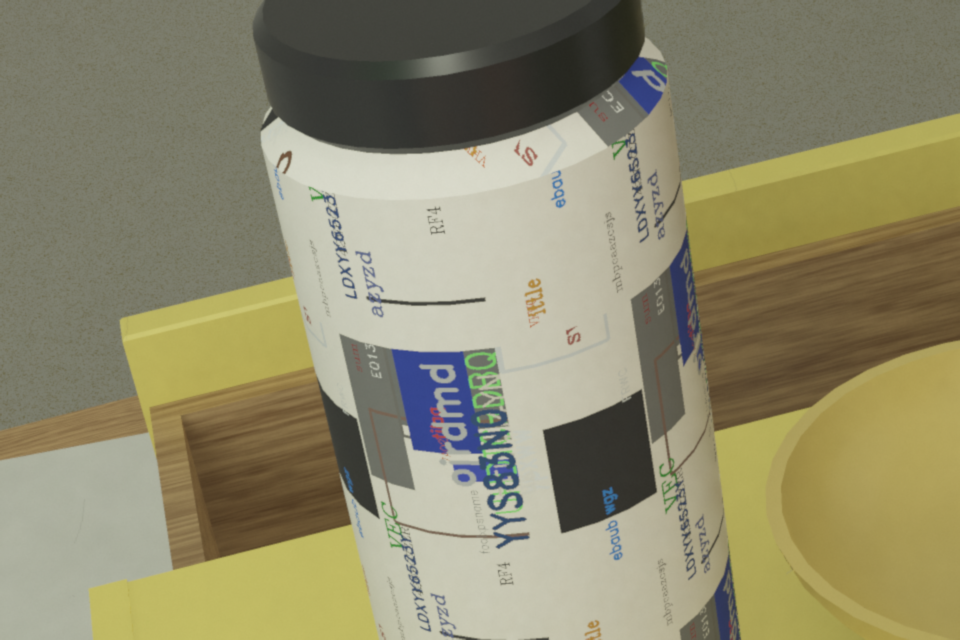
point (206, 113) depth estimate: 321.7 centimetres
point (440, 171) depth estimate: 32.2 centimetres
point (487, 250) depth estimate: 32.6 centimetres
point (105, 194) depth estimate: 304.6 centimetres
point (235, 552) depth estimate: 62.3 centimetres
point (298, 267) depth estimate: 34.8 centimetres
viewer distance to point (119, 386): 260.9 centimetres
